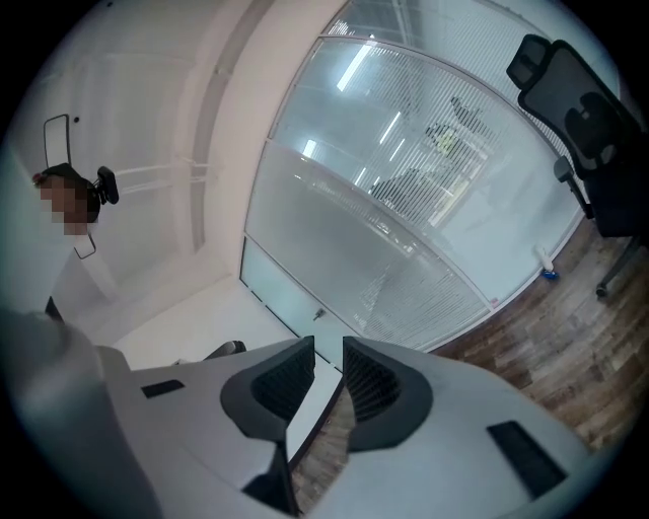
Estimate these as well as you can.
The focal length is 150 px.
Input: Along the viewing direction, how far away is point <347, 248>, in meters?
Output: 1.112
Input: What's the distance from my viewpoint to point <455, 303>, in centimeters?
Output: 85.2
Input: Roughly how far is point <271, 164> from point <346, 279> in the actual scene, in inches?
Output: 45.8
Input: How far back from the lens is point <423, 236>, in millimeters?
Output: 826
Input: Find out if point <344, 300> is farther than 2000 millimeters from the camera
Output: No.
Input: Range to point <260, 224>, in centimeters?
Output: 148.1
